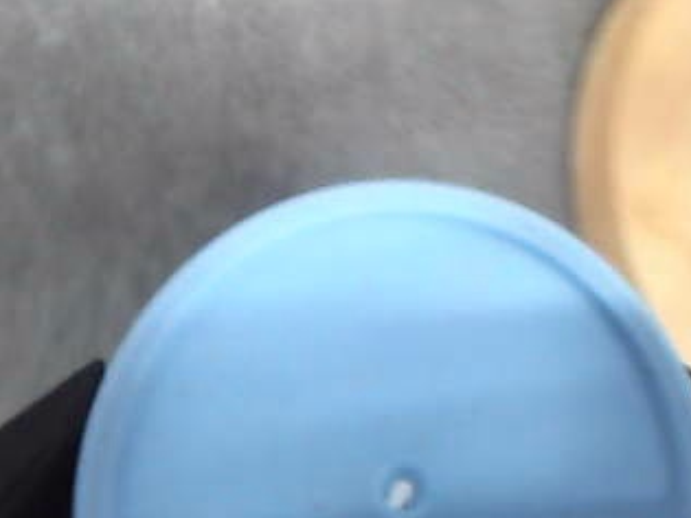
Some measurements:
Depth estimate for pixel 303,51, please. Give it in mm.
218 mm
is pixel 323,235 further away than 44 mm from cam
yes
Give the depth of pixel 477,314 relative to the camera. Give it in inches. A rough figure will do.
4 in
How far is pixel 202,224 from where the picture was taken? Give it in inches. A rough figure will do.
8 in
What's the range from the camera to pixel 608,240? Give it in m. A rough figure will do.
0.22 m
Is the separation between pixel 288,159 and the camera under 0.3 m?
yes
